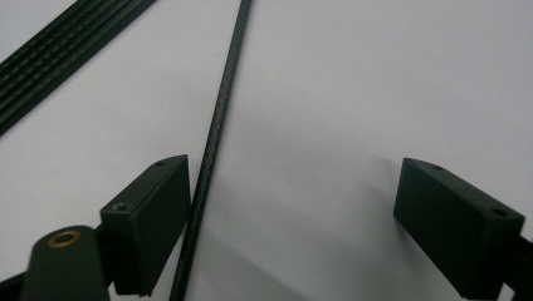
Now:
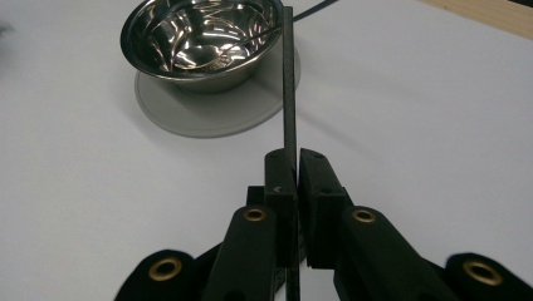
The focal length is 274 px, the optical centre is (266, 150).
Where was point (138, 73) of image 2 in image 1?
out of view
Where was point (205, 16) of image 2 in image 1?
out of view
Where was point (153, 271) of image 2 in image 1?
on the gripper
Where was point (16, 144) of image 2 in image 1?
out of view
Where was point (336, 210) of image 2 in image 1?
on the gripper
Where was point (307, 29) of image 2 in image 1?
out of view
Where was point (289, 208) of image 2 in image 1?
on the gripper
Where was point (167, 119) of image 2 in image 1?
out of view
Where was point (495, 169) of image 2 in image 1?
out of view
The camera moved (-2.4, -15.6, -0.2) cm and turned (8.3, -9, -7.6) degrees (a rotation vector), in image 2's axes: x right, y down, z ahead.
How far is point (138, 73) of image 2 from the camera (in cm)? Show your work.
Same point in image 1: out of view, so can't triangulate
Depth by eye: about 26.8 cm
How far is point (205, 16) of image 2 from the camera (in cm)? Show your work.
Same point in image 1: out of view, so can't triangulate
Depth by eye: about 27.2 cm
